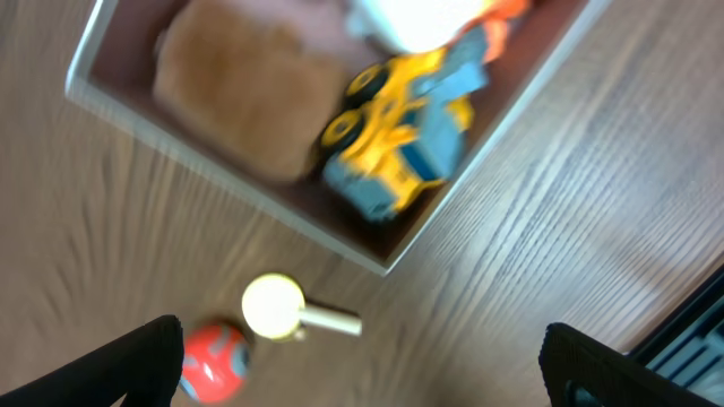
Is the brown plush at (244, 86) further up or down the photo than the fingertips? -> up
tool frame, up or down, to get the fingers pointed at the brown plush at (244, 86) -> up
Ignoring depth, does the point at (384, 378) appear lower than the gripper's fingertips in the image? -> yep
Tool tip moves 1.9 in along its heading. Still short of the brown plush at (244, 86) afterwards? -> yep
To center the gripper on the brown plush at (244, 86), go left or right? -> left
